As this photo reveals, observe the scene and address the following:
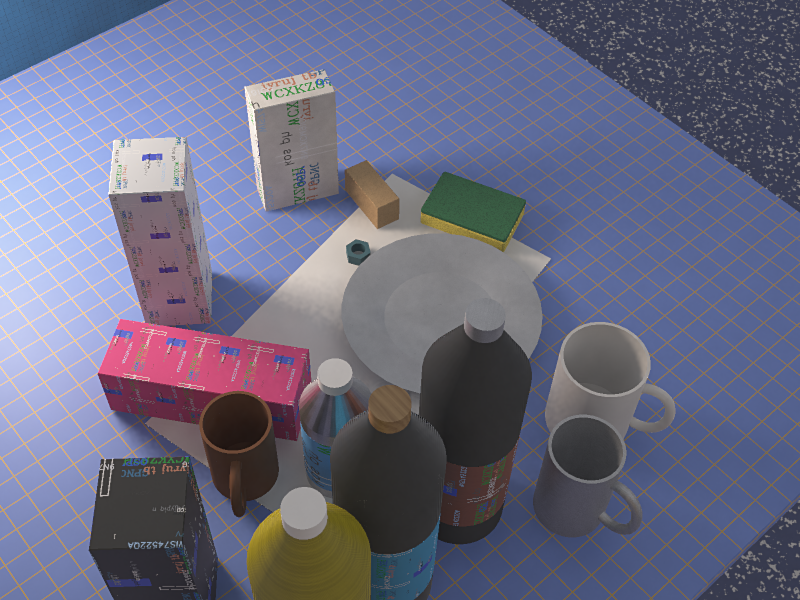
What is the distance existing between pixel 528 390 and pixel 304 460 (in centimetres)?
27.9

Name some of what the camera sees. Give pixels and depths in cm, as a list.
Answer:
- bottle [475,417]: 82.9 cm
- plate [431,300]: 118.1 cm

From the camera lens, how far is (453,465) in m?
0.895

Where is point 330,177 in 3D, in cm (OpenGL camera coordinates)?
(-8.1, 14.3, -125.2)

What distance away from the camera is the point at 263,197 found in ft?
4.082

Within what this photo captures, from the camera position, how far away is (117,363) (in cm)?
104.5

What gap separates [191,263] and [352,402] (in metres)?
0.253

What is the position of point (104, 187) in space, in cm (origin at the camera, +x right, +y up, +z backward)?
(-35.2, 13.4, -127.7)

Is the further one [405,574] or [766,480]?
[766,480]

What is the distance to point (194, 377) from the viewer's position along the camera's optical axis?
103.7cm

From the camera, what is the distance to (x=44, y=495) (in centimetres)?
103.7

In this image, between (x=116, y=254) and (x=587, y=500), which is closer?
(x=587, y=500)

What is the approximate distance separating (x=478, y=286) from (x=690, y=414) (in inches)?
10.44

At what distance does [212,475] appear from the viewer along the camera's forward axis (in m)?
1.024

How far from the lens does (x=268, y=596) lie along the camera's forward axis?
0.736 metres

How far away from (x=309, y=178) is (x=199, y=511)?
47.6cm

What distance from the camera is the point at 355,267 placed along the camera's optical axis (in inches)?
47.68

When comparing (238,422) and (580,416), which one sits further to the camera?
(238,422)
